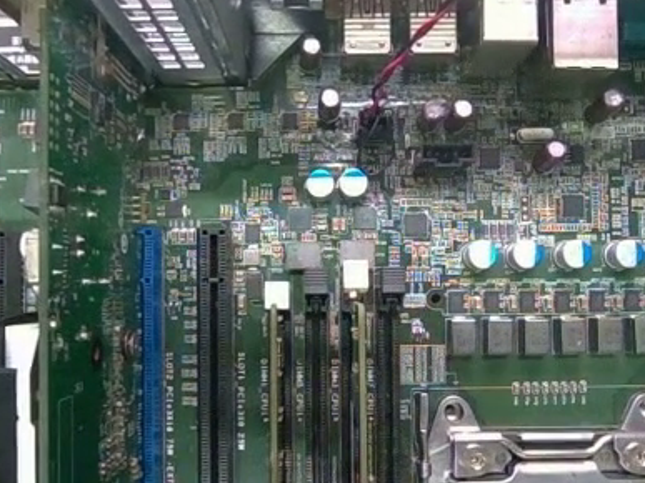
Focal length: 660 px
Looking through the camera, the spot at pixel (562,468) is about 181 mm away.
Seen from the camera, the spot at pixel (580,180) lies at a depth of 193 mm.
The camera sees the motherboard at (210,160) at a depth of 193 mm.
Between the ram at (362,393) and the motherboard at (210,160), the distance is 80 mm.
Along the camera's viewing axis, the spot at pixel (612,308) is 189 mm out.
